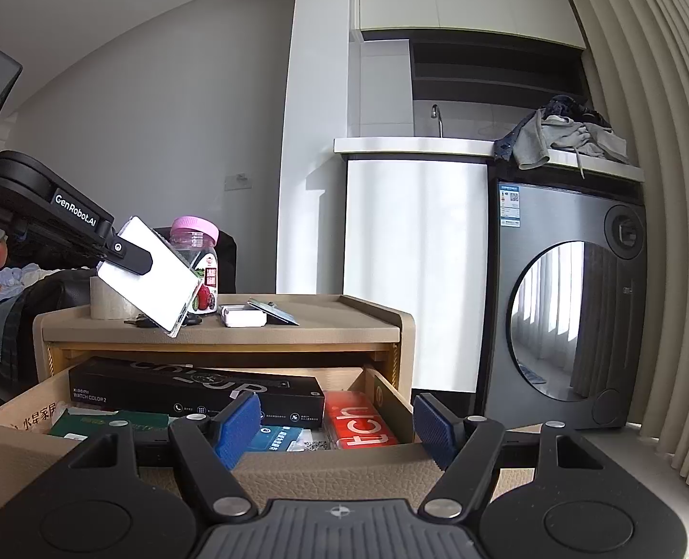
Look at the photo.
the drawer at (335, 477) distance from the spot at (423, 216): 1067 mm
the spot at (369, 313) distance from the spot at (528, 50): 1749 mm
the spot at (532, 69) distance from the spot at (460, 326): 1524 mm
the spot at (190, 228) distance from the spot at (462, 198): 900 mm
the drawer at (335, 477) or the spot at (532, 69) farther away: The spot at (532, 69)
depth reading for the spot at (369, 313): 498 mm
